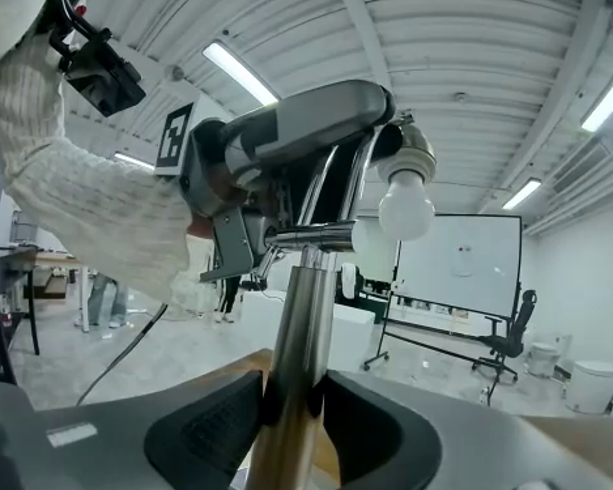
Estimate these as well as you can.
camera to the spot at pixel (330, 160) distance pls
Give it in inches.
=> about 4.2 inches
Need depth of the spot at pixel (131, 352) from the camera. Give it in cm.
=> about 102.5 centimetres
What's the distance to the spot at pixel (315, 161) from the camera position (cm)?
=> about 11.2 centimetres
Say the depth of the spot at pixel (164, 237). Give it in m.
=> about 0.120 metres
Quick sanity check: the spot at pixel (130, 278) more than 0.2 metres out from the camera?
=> no
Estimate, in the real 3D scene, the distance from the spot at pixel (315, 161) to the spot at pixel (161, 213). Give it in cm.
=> about 11.2 centimetres
